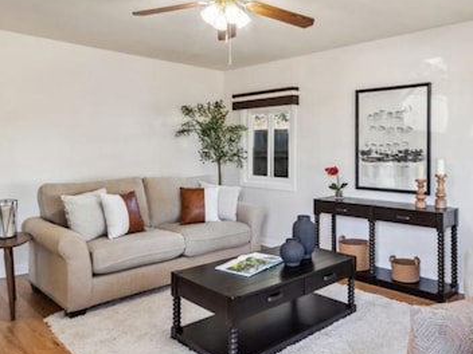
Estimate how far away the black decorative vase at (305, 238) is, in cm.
302.9
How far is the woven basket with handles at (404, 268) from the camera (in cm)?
375.6
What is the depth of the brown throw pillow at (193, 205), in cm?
430.9
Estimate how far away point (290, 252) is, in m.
2.830
